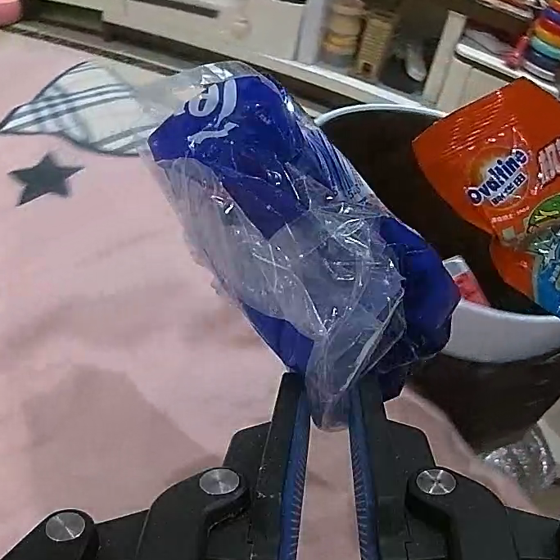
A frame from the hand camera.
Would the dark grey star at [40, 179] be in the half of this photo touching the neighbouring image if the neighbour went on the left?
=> yes
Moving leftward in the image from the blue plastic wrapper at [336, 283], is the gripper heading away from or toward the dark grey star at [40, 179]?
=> toward
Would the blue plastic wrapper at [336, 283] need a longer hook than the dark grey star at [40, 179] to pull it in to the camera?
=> no
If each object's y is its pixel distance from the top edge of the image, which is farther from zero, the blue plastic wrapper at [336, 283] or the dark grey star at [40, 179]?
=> the blue plastic wrapper
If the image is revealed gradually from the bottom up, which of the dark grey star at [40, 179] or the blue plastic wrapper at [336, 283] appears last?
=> the dark grey star
